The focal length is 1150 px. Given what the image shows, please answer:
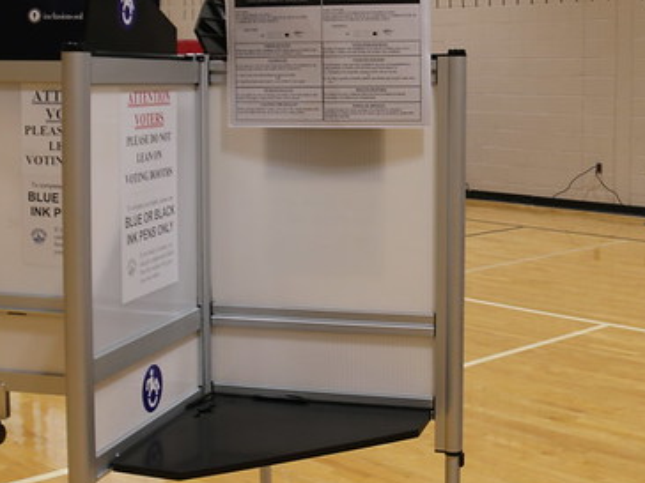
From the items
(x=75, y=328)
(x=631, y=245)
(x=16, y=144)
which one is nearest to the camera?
(x=75, y=328)

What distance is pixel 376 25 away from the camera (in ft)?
7.71

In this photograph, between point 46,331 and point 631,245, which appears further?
point 631,245

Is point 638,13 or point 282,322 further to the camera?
point 638,13

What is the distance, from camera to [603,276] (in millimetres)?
8128

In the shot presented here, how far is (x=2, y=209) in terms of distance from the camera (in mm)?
2455

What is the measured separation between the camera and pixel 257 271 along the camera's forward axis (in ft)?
8.58

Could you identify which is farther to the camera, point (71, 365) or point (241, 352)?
point (241, 352)

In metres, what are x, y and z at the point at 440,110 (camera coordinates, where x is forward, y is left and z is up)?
(2.38, -0.25, 0.27)

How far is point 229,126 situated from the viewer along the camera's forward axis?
2526 mm

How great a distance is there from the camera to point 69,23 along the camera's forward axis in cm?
245

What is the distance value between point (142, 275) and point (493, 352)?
12.8 ft

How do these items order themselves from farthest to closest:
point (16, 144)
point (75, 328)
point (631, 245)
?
point (631, 245)
point (16, 144)
point (75, 328)

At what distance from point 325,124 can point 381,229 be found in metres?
0.26

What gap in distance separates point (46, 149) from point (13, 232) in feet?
0.65

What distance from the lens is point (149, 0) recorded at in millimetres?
2412

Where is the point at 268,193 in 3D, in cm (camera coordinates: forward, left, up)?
(257, 12, 11)

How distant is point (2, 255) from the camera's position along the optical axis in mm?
2471

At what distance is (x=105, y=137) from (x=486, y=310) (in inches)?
204

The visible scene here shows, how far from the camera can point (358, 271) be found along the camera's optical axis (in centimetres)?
253

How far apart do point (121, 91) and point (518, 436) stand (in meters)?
2.90

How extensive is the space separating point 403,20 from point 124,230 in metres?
0.70

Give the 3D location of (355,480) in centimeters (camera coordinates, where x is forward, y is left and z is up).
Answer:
(413, -12, -85)
